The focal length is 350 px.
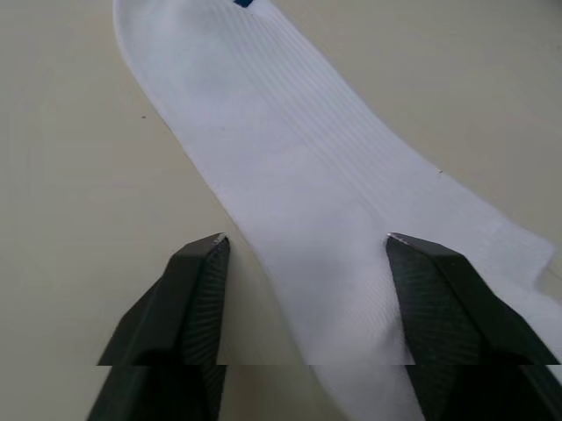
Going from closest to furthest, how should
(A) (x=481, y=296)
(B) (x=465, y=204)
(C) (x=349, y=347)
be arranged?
(A) (x=481, y=296) → (C) (x=349, y=347) → (B) (x=465, y=204)

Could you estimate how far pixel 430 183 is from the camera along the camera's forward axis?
4.77 inches

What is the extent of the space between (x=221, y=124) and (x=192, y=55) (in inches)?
1.10

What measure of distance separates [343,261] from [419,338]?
28mm

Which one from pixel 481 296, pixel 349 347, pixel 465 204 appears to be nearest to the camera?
pixel 481 296

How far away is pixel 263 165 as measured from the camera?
0.343ft

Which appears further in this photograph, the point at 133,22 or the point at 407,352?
the point at 133,22

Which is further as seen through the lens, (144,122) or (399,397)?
(144,122)

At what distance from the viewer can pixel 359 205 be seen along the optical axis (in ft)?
0.344

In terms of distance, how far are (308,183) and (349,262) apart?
2.7cm

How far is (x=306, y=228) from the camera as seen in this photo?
9.8 cm

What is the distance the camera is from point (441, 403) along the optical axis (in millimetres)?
67

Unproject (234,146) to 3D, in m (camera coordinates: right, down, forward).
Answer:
(-0.015, -0.020, 0.112)

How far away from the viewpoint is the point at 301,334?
0.290 ft

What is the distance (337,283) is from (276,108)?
6.5 cm

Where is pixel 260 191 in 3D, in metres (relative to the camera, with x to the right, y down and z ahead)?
(-0.006, -0.005, 0.096)

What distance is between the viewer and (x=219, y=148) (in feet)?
0.368

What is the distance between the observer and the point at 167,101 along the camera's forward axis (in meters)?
0.116

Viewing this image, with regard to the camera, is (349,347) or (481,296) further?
(349,347)

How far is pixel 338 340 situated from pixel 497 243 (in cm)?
6.2

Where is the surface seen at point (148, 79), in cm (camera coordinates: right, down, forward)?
(-4.6, -4.4, 11.7)

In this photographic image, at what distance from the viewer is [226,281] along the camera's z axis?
0.090m

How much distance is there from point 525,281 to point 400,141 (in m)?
0.061
